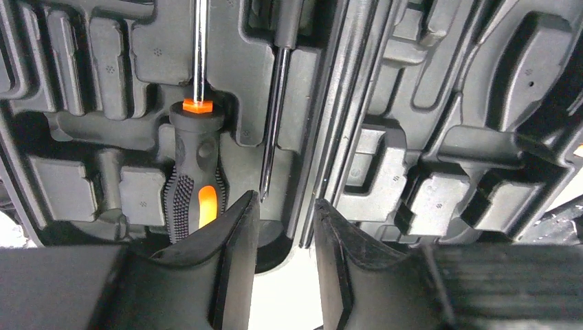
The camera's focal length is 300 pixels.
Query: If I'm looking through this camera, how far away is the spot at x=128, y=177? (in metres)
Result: Somewhere near 0.151 m.
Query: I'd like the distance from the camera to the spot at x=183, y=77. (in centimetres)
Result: Roughly 12.9 cm.
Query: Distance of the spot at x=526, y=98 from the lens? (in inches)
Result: Roughly 6.2 in.
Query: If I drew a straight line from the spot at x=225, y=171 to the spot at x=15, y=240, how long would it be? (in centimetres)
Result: About 12.9 cm apart.
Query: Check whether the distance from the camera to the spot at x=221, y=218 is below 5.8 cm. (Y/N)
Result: N.
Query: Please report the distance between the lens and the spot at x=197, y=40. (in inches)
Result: Roughly 4.8 in from the viewpoint.
